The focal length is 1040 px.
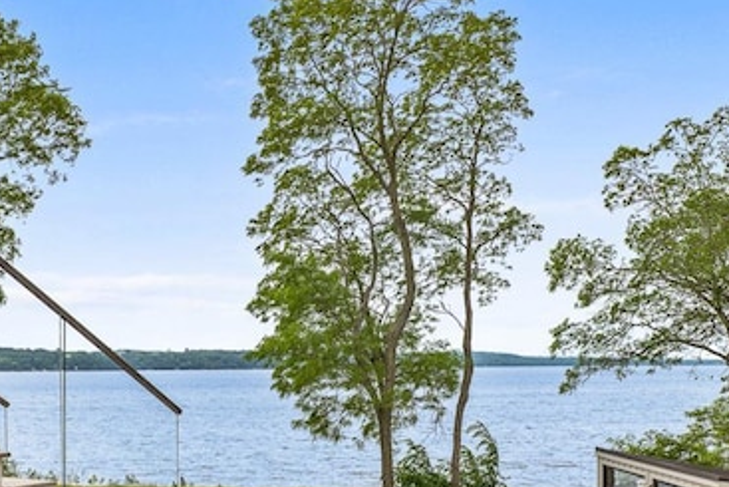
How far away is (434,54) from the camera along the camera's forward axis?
14.0 m

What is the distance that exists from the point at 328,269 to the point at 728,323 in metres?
5.62

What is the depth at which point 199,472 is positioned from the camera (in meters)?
16.5

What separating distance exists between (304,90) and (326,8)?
1151 millimetres

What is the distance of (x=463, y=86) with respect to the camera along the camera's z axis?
14493 millimetres

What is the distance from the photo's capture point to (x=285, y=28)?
14.2 metres

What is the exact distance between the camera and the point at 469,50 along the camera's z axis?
1408cm

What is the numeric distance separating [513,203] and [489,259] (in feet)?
2.89

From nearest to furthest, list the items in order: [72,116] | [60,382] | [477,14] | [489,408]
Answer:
[60,382]
[72,116]
[477,14]
[489,408]

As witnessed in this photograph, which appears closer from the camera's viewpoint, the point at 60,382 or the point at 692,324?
the point at 60,382

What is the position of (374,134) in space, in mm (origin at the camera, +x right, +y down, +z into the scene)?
(137, -1521, 14637)

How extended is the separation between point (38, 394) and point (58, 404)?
4.5 inches

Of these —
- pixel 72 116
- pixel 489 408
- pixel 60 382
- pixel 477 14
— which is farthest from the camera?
pixel 489 408

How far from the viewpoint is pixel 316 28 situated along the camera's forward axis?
46.2ft

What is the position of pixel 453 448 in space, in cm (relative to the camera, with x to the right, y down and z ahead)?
(125, 285, 1441)

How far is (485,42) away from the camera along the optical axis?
14132 millimetres

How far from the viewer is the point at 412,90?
14.5 meters

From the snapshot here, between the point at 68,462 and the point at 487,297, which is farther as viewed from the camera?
the point at 487,297

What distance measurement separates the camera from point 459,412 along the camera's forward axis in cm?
1449

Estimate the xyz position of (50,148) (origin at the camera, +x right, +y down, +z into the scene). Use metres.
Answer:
(-3.54, -1.07, 11.75)

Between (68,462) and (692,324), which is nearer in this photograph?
(68,462)

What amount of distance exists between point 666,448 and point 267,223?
746 centimetres

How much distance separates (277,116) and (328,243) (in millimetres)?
2038
